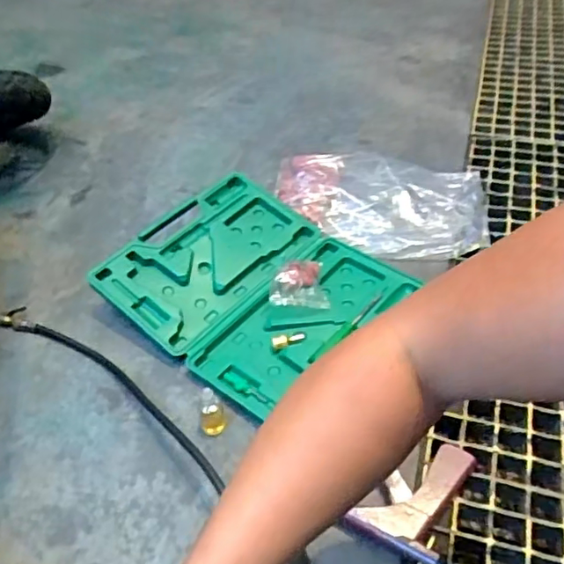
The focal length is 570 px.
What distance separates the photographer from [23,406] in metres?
0.751

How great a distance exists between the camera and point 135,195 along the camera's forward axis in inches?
44.58

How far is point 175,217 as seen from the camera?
3.077 ft

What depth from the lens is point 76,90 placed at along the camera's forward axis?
4.811 ft

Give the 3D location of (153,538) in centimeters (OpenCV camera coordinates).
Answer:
(-14.5, 28.9, 62.3)

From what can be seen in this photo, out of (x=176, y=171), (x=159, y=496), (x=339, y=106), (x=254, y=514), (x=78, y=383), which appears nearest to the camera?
(x=254, y=514)

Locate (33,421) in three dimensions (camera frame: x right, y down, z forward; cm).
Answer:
(-32.8, 18.4, 73.5)

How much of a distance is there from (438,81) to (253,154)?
0.564 meters

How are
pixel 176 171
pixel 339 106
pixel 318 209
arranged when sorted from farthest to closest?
pixel 339 106, pixel 176 171, pixel 318 209

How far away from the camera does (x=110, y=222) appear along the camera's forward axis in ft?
3.482

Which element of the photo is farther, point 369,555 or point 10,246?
point 10,246

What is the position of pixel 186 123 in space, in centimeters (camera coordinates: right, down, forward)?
(-21.9, -36.3, 133.0)

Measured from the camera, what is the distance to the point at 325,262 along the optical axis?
91.9cm

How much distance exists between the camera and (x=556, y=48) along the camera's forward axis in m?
1.677

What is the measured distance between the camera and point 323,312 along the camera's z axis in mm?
839

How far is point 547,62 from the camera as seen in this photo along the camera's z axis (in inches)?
63.11

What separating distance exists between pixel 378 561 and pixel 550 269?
425 millimetres

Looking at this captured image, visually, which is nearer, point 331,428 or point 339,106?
point 331,428

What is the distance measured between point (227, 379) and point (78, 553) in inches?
10.83

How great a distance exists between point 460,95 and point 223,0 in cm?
99.8

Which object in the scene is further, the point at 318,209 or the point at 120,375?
the point at 318,209

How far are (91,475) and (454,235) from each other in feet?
2.251

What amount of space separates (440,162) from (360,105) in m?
0.293
